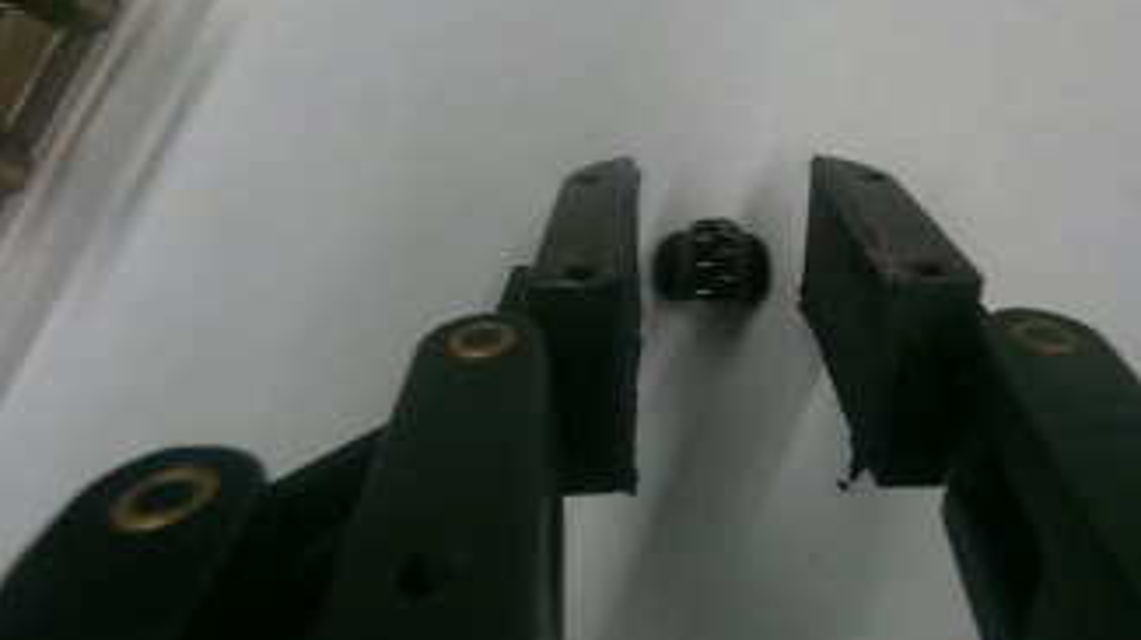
The real-world width of the small black knob located at [712, 267] is close to 0.011 metres.
Judging from the image, the small black knob located at [712, 267] is about 0.016 metres long.
